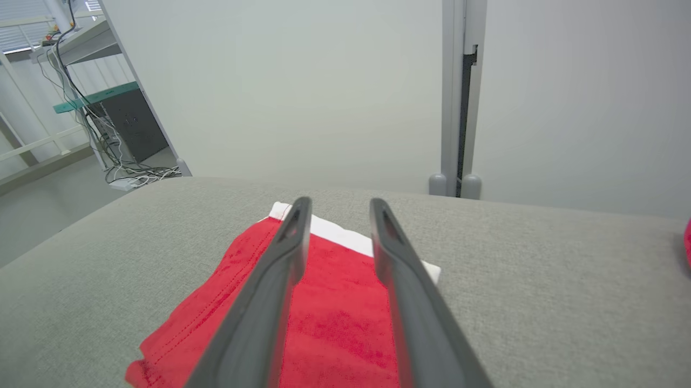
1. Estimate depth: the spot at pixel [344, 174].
~0.707 m
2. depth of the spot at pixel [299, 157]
~0.744 m
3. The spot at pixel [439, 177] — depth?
~0.586 m
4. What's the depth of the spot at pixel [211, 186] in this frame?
~0.487 m
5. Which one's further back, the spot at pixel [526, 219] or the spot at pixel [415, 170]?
the spot at pixel [415, 170]
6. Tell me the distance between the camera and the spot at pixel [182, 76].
~0.764 m
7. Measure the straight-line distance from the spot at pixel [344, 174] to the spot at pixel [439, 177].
~0.243 m
